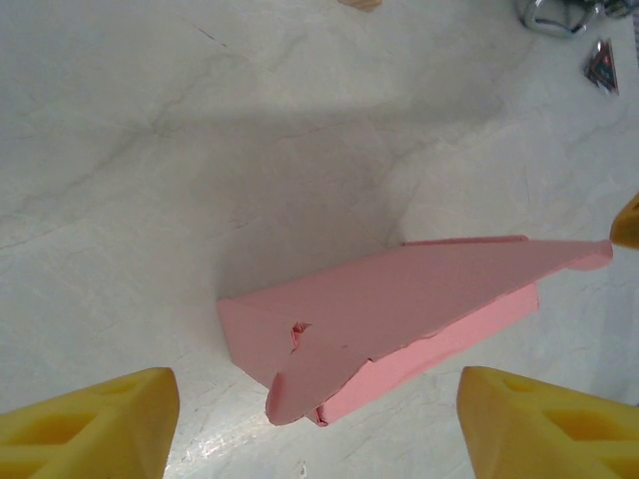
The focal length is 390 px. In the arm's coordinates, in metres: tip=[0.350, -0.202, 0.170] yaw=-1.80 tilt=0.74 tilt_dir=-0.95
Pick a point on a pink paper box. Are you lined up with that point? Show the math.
Pink paper box: at (333, 336)
Going straight down, the gripper lands at: (178, 321)
Error right in the image ≈ 0.025 m
Error up in the image ≈ 0.006 m, after correcting for the viewing angle (in raw pixels, the point is below the landing spot)
Image right, in the arm's axes = (cos(yaw), sin(yaw)) = (cos(-1.80), sin(-1.80)) = (-0.227, -0.974)
Image up, in the arm's axes = (-sin(yaw), cos(yaw)) = (0.974, -0.227)
Move = error right × image right + error up × image up = 0.025 × (-0.227, -0.974) + 0.006 × (0.974, -0.227) = (0.000, -0.026) m
Goal = tip + move = (0.350, -0.202) + (0.000, -0.026) = (0.350, -0.228) m
Length of the move = √(0.000² + (-0.026)²) = 0.026 m
Lined up (within 0.02 m)? 0.026 ≥ 0.02, so no
